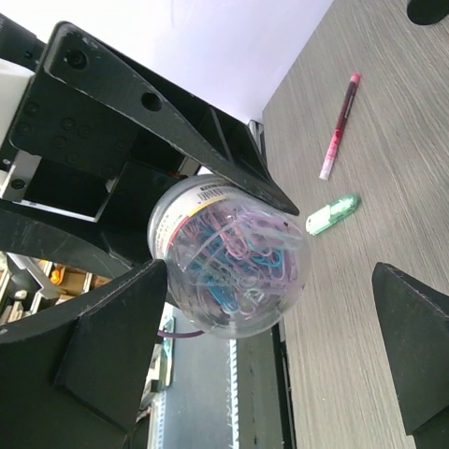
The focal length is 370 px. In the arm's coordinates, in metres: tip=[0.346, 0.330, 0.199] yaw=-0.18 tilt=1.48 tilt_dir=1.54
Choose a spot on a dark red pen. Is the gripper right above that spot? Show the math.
Dark red pen: pixel (355, 77)
Going straight down, the gripper lands at: (270, 268)
Error right in the picture ≈ -0.085 m, ignoring height (the point only appears right of the landing spot because of the viewpoint)
Error up in the picture ≈ 0.335 m
Picture right, in the arm's axes = (cos(yaw), sin(yaw)) = (cos(-0.18), sin(-0.18)) = (0.984, -0.179)
Picture up, in the arm's axes = (-sin(yaw), cos(yaw)) = (0.179, 0.984)
Move = error right × picture right + error up × picture up = -0.085 × (0.984, -0.179) + 0.335 × (0.179, 0.984) = (-0.024, 0.345) m
Goal = tip + move = (0.346, 0.330) + (-0.024, 0.345) = (0.322, 0.675) m
Length of the move = √((-0.024)² + 0.345²) = 0.346 m
Lined up (within 0.02 m)? 0.346 ≥ 0.02, so no
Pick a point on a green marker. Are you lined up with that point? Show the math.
Green marker: pixel (339, 210)
Going straight down, the gripper lands at: (270, 268)
Error right in the picture ≈ -0.140 m, ignoring height (the point only appears right of the landing spot because of the viewpoint)
Error up in the picture ≈ 0.164 m
Picture right, in the arm's axes = (cos(yaw), sin(yaw)) = (cos(-0.18), sin(-0.18)) = (0.984, -0.179)
Picture up, in the arm's axes = (-sin(yaw), cos(yaw)) = (0.179, 0.984)
Move = error right × picture right + error up × picture up = -0.140 × (0.984, -0.179) + 0.164 × (0.179, 0.984) = (-0.108, 0.186) m
Goal = tip + move = (0.346, 0.330) + (-0.108, 0.186) = (0.238, 0.516) m
Length of the move = √((-0.108)² + 0.186²) = 0.215 m
Lined up (within 0.02 m)? 0.215 ≥ 0.02, so no
